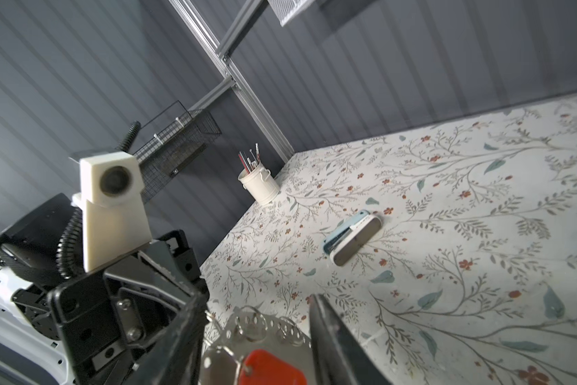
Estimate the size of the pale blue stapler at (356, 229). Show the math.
Physical span ≈ 10.1 cm
Opposite edges: (329, 257), (372, 214)
Span in the image = √((372 − 329)² + (257 − 214)²) = 61 px
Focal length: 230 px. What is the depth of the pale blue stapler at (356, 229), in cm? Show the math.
Depth = focal length × physical span ÷ span in the image = 230 × 10.1 ÷ 61 = 38.1 cm
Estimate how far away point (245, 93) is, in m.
0.91
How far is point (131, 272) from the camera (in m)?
0.15
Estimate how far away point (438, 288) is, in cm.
27.7
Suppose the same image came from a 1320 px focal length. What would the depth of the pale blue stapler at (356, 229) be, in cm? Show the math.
Depth = focal length × physical span ÷ span in the image = 1320 × 10.1 ÷ 61 = 218.6 cm
